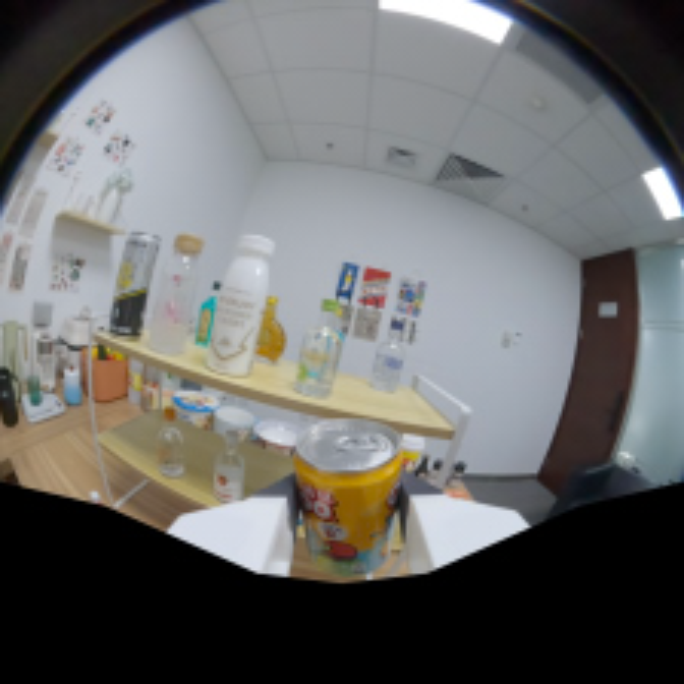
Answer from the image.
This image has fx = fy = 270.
- what depth is point column 236, row 200 at
In meters, please.
- 1.82 metres.
- what depth is point column 270, row 126 at
In meters, please.
- 1.51 metres.
- what depth is point column 532, row 367 at
In meters, please.
- 2.07 metres.
- what depth is point column 285, row 245 at
In meters, please.
- 2.06 metres.
- what depth is point column 538, row 459 at
In meters, please.
- 2.12 metres.
- what depth is point column 355, row 334 at
In meters, please.
- 2.08 metres.
